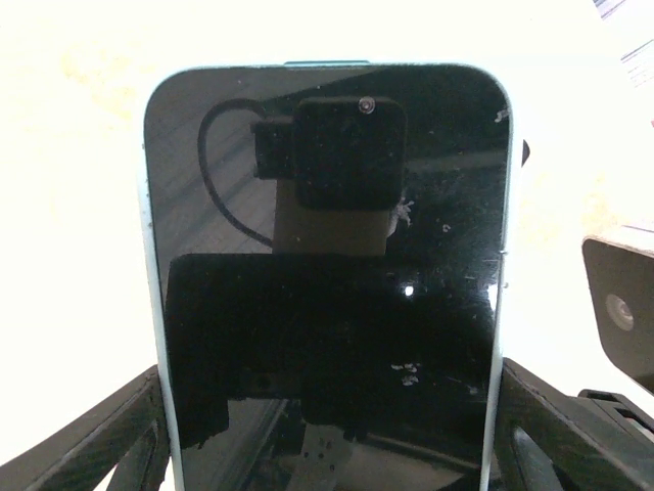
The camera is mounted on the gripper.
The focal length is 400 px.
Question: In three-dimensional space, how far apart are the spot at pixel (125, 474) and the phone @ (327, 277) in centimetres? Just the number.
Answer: 5.8

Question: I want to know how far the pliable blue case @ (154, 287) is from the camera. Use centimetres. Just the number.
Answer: 8.1

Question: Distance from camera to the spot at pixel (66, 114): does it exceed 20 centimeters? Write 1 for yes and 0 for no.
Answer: 1

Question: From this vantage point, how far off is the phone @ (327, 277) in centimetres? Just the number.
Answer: 8.0

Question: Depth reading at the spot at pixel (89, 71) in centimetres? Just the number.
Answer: 26.0

